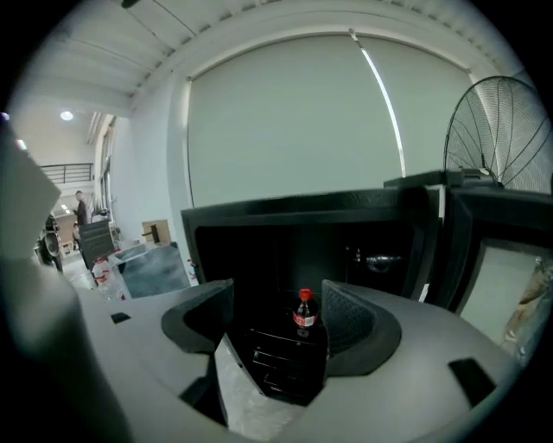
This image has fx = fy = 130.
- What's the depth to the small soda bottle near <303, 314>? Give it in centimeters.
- 28.6 centimetres.
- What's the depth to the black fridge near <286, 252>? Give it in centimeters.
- 50.7 centimetres.
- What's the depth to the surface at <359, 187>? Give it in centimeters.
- 76.5 centimetres.
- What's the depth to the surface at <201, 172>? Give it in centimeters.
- 104.5 centimetres.
